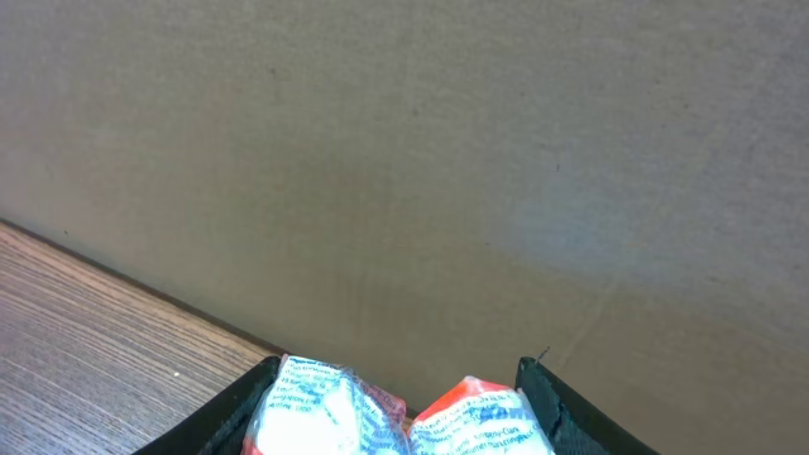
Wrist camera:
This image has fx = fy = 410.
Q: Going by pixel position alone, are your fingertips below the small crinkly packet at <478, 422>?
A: no
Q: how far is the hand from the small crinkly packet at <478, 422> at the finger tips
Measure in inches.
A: 1.0 in
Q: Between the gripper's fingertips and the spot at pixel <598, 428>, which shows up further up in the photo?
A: the gripper's fingertips
